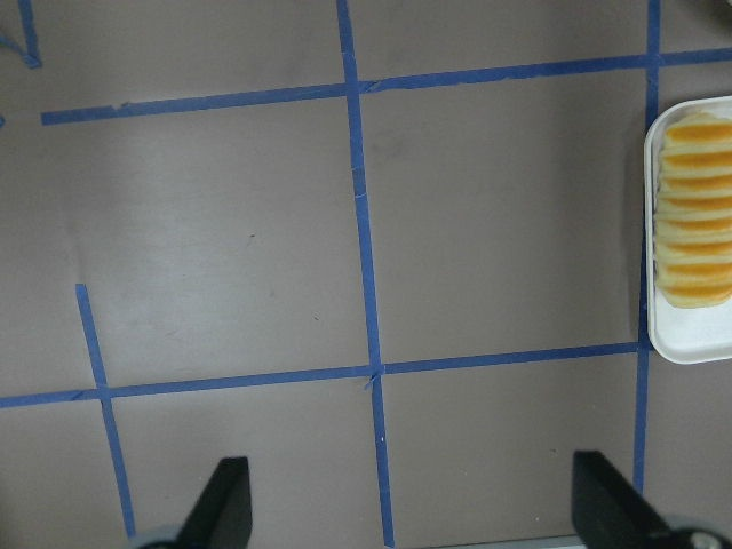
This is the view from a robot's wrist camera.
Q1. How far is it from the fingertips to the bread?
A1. 354 millimeters away.

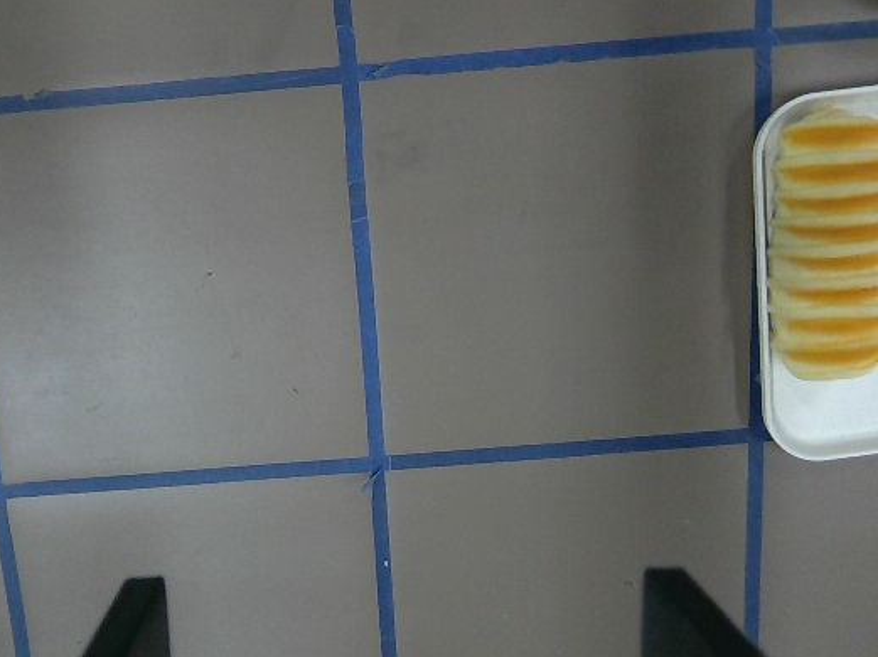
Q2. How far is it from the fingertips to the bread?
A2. 379 millimeters away.

